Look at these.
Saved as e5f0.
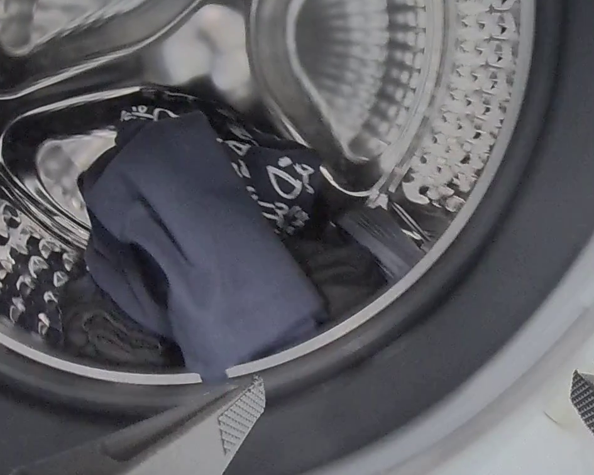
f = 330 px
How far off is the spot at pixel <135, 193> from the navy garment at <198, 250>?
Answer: My estimate is 49 mm.
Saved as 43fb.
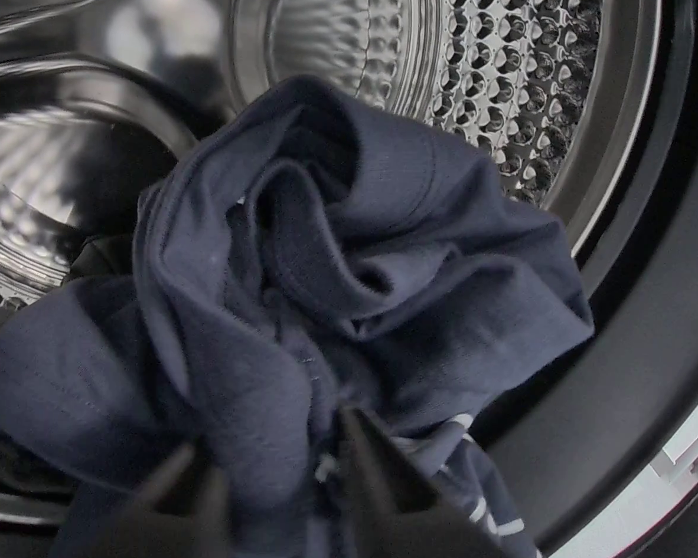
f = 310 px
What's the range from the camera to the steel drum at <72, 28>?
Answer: It's roughly 95 mm from the lens.
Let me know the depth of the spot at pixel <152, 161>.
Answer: Estimated at 182 mm.
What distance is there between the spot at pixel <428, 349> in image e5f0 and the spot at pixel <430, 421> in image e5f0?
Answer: Close to 37 mm.
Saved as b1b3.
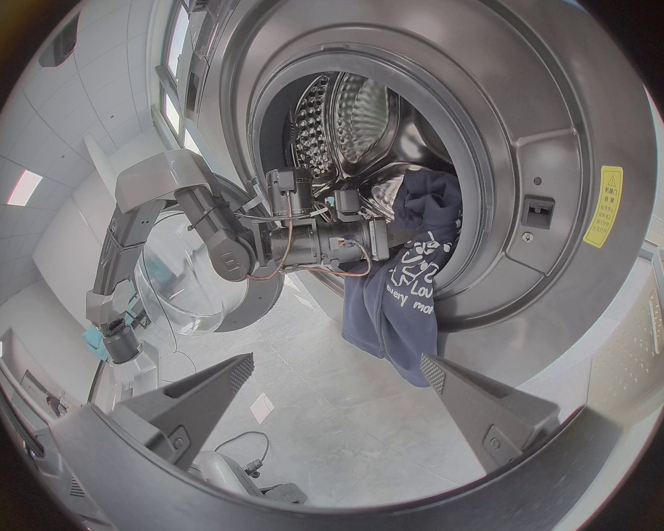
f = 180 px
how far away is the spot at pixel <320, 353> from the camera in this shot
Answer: 583 mm from the camera.
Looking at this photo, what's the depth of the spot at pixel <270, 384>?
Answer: 553 mm or so.
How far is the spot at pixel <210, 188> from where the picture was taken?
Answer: Roughly 182 mm from the viewpoint.
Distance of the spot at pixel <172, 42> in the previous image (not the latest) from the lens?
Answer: 134 mm.
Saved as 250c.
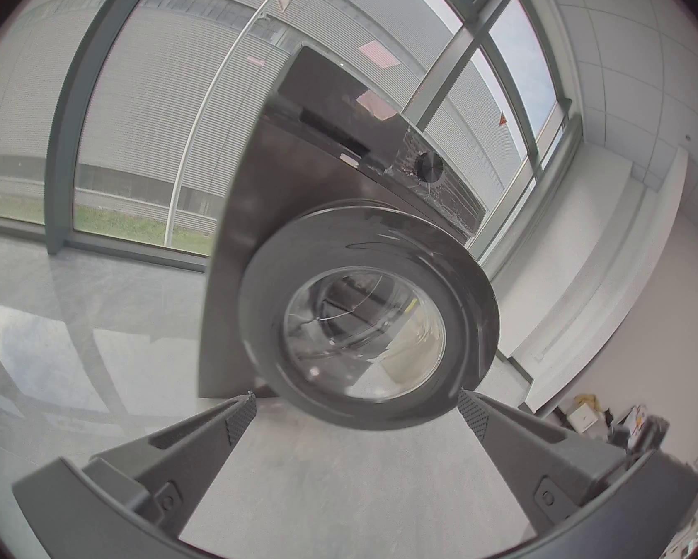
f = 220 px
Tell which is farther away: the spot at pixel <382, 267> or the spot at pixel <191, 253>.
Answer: The spot at pixel <191, 253>, it's more distant.
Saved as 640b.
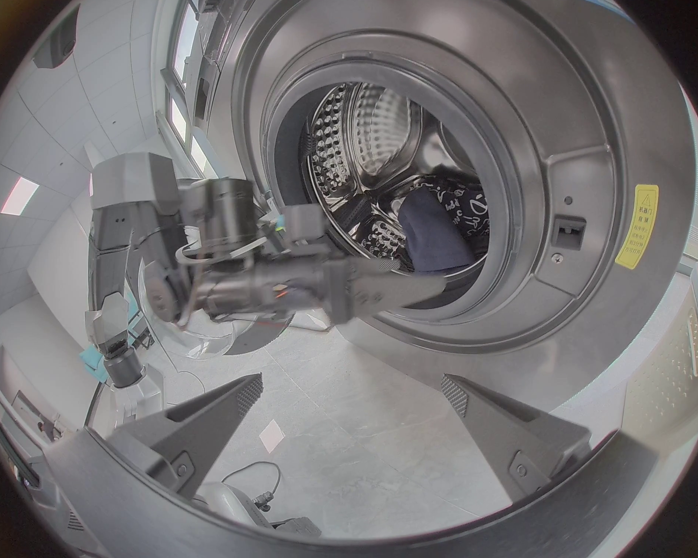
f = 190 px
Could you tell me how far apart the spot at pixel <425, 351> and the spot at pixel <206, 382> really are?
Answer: Around 1116 mm, point to point.
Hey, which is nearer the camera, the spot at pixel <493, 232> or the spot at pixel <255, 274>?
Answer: That's the spot at pixel <493, 232>.
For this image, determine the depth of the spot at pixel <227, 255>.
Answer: Roughly 132 mm from the viewpoint.
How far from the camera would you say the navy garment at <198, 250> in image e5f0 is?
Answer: The navy garment at <198, 250> in image e5f0 sits about 182 mm away.
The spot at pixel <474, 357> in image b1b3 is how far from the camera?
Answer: 219 mm.
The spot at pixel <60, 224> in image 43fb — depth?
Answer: The depth is 181 mm.
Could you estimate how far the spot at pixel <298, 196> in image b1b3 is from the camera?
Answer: About 189 mm.
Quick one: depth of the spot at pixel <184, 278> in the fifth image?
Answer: Looks like 132 mm.
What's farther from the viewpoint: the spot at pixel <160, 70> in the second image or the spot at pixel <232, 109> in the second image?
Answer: The spot at pixel <232, 109> in the second image is deeper.
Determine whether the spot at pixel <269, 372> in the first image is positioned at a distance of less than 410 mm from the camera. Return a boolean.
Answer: True
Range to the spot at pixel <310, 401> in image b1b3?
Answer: Roughly 462 mm.
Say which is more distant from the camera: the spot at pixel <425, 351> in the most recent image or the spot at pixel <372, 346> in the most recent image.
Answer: the spot at pixel <372, 346> in the most recent image
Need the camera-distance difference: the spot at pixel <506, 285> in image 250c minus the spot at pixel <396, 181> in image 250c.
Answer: Roughly 1762 mm farther from the camera.
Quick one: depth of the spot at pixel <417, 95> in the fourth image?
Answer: It's roughly 908 mm from the lens.
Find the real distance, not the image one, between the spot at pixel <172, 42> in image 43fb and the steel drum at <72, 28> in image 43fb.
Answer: The distance is about 67 mm.
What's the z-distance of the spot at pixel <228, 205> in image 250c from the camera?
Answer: Maybe 279 mm.
